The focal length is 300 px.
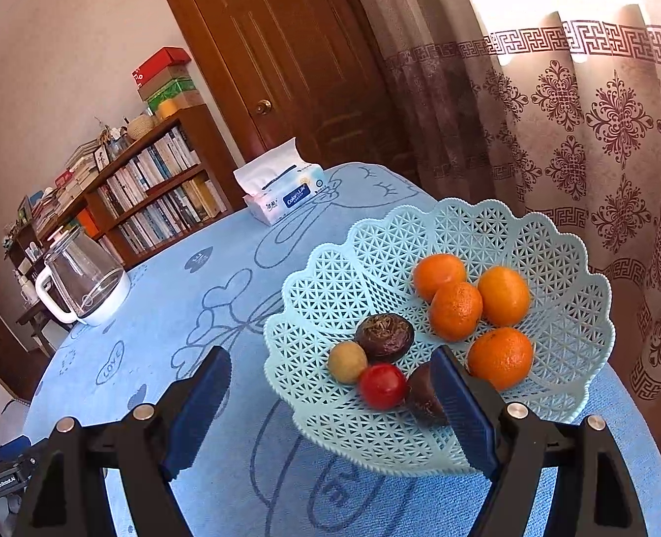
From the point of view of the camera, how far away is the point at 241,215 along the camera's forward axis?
1.911 feet

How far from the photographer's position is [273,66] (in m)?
1.124

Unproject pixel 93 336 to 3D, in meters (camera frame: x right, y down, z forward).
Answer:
(-0.445, 0.127, 0.430)

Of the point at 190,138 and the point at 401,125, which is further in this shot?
the point at 401,125

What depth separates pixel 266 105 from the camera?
123.3 cm

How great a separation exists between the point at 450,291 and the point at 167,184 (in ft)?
4.533

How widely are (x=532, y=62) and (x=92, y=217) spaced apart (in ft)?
7.032

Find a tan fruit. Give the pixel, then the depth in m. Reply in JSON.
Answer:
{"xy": [347, 363], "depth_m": 0.179}

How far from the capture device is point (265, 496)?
149mm

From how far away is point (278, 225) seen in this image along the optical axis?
46.8 cm

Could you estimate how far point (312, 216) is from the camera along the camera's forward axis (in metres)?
0.441

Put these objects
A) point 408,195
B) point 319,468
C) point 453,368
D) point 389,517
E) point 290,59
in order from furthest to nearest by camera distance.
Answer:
point 290,59 > point 408,195 > point 319,468 > point 389,517 > point 453,368

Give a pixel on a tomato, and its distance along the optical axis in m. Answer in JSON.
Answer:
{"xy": [381, 385], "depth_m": 0.162}

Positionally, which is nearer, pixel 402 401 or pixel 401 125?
pixel 402 401

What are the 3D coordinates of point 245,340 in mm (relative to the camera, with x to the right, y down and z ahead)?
(-83, 70, 282)

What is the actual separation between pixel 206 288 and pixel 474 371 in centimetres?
35.7

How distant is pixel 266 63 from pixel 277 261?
3.922 feet

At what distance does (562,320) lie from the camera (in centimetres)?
14.8

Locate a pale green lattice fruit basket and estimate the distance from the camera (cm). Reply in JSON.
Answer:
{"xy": [572, 288], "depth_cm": 14.9}

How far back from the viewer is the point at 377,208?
38.3cm

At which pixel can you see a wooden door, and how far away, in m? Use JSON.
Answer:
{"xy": [282, 47], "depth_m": 1.070}
